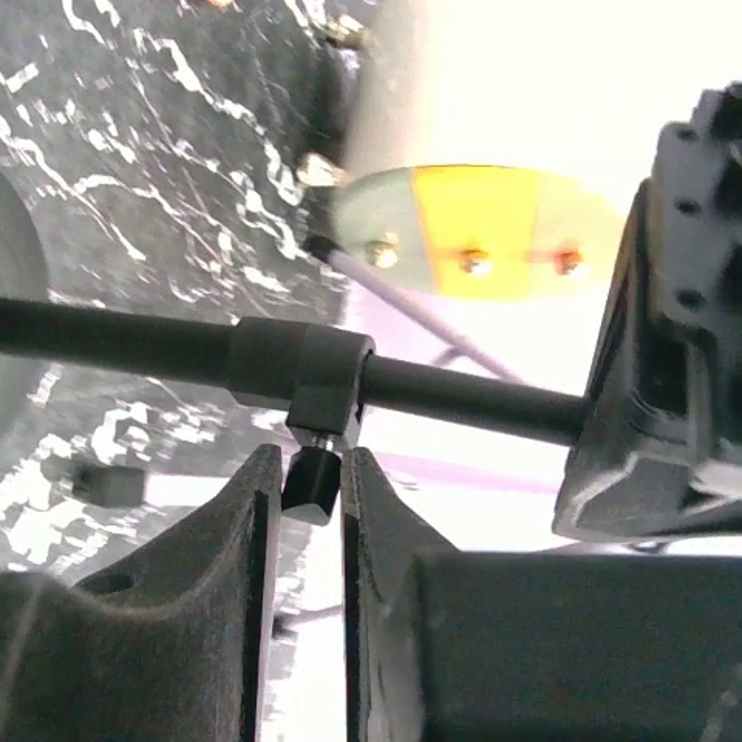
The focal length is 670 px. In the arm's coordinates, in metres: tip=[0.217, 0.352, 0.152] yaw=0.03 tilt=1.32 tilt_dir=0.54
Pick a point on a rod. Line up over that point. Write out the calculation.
Rod: at (136, 343)
Going straight down, the gripper lands at: (309, 457)
Gap right in the image ≈ 0.017 m, ignoring height (the point only appears left of the landing spot because of the viewpoint)
Gap up in the image ≈ 0.015 m
Image right, in the arm's axes = (cos(yaw), sin(yaw)) = (cos(0.03), sin(0.03)) = (1.000, 0.030)
Image up, in the arm's axes = (-sin(yaw), cos(yaw)) = (-0.030, 1.000)
Move = gap right × image right + gap up × image up = 0.017 × (1.000, 0.030) + 0.015 × (-0.030, 1.000) = (0.017, 0.016) m
Goal = tip + move = (0.217, 0.352) + (0.017, 0.016) = (0.234, 0.368) m
Distance to move = √(0.017² + 0.016²) = 0.023 m
Lined up to begin with (within 0.02 m)? 0.023 ≥ 0.02, so no
